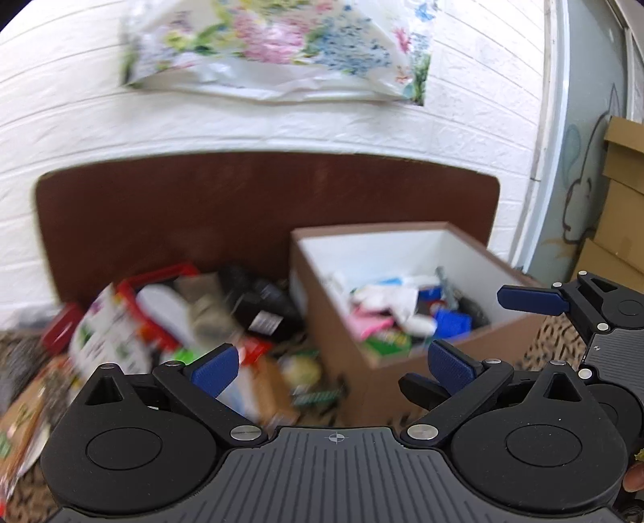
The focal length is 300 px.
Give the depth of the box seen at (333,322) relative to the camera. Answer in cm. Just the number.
30.5

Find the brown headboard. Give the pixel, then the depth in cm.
(201,209), 38.6 cm

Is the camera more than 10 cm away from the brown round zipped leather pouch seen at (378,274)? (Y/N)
Not in view

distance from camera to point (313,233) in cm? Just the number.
45.2

